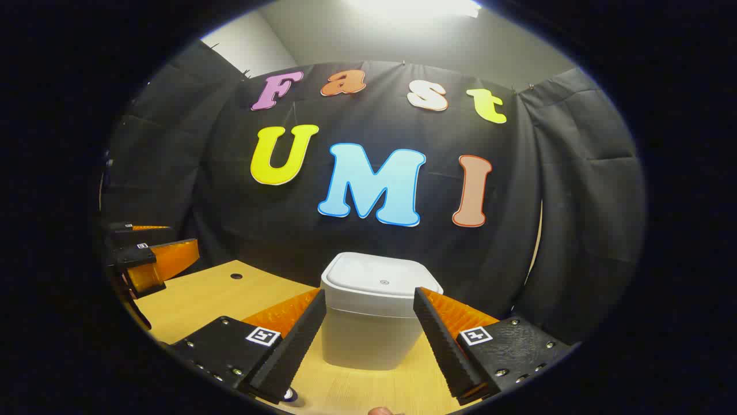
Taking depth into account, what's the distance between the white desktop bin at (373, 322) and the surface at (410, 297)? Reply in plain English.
A string stretched from the white desktop bin at (373, 322) to the surface at (410, 297) would measure 7 centimeters.
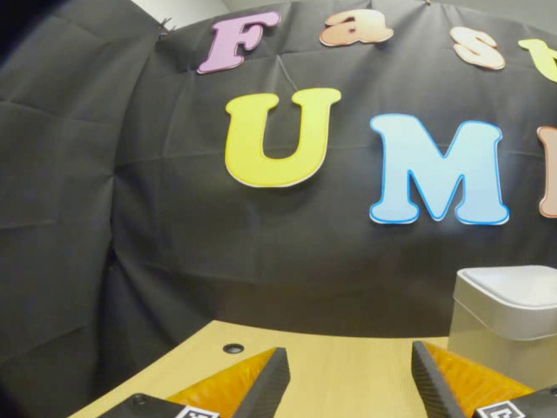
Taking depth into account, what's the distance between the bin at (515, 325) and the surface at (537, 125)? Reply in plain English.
A string stretched from the bin at (515, 325) to the surface at (537, 125) would measure 84 centimeters.
